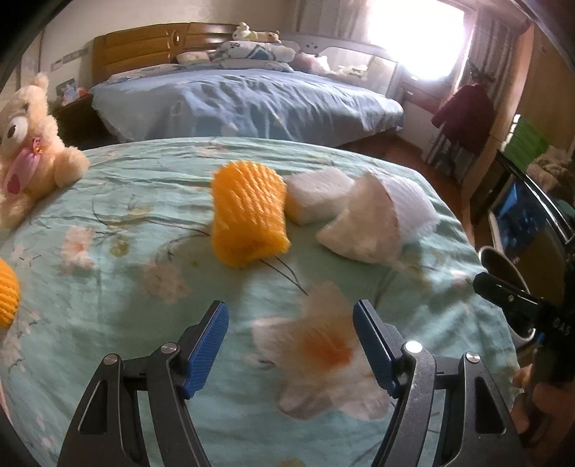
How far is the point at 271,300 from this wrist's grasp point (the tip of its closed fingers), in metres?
0.026

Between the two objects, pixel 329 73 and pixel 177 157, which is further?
pixel 329 73

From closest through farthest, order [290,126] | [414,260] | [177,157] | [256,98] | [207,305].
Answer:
[207,305] → [414,260] → [177,157] → [256,98] → [290,126]

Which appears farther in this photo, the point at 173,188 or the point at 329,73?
the point at 329,73

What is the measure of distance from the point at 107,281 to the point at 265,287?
0.129 metres

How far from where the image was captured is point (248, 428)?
0.093 metres

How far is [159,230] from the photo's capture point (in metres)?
0.174

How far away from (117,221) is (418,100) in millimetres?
2670

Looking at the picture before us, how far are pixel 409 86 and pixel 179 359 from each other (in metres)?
2.729

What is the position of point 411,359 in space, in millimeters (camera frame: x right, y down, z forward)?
(43, 40, 64)

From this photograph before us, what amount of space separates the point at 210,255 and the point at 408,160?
7.078 feet

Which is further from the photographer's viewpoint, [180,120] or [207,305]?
[180,120]

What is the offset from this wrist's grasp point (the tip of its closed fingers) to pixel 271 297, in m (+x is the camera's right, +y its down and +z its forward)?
(-0.014, 0.000, 0.024)

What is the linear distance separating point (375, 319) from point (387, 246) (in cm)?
8.8

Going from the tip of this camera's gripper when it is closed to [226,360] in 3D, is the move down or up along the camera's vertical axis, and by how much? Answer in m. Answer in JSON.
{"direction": "down", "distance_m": 0.034}

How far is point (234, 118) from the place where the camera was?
0.376m

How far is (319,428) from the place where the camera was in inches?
3.86

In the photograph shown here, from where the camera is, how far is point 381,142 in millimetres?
1295

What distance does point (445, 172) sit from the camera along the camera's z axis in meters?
1.832

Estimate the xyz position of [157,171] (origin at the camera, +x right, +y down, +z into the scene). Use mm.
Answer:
(-167, -96, 232)

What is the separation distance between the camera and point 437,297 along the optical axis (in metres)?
0.177

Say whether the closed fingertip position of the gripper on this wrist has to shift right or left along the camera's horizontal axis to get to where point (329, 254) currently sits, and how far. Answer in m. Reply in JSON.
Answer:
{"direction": "right", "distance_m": 0.033}

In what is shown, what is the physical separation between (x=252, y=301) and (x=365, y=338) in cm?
8.4

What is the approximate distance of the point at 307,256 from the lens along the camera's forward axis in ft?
0.606

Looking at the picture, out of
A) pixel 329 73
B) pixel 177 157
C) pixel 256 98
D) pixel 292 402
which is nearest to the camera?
pixel 292 402

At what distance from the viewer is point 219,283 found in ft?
0.504

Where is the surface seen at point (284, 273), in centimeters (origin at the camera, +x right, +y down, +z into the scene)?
(-0.5, 2.0, 17.0)
